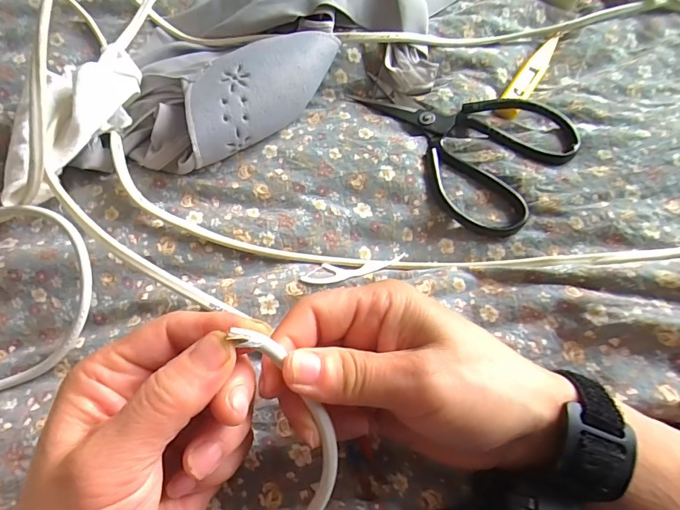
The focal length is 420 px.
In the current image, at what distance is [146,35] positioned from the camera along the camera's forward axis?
361 mm

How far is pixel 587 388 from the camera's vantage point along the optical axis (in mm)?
190

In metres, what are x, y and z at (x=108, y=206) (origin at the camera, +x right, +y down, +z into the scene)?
(-0.165, -0.035, 0.302)

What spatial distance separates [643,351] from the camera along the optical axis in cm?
24.2

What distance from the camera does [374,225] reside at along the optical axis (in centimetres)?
30.6

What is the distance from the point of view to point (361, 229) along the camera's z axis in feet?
1.00

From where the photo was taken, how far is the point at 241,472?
0.22 m

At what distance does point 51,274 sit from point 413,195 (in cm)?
25.1

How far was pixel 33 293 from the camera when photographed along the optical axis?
274 millimetres

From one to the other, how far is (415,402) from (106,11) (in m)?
0.41

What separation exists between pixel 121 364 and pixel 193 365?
0.04 m

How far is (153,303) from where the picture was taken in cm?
26.9

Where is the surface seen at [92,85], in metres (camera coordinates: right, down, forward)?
(-0.174, -0.119, 0.298)

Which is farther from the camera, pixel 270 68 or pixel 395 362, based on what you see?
pixel 270 68

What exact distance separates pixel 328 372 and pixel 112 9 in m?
0.38

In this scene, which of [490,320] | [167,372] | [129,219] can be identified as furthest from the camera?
[129,219]

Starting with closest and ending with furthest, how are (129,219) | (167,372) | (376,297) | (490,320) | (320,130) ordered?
(167,372) < (376,297) < (490,320) < (129,219) < (320,130)

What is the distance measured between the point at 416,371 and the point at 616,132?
270 millimetres

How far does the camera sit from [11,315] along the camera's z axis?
0.891 feet

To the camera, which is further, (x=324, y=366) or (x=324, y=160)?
(x=324, y=160)

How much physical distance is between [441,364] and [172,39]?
0.35m

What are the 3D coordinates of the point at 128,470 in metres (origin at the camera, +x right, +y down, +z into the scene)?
(-0.070, 0.071, 0.140)

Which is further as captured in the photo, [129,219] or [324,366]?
[129,219]
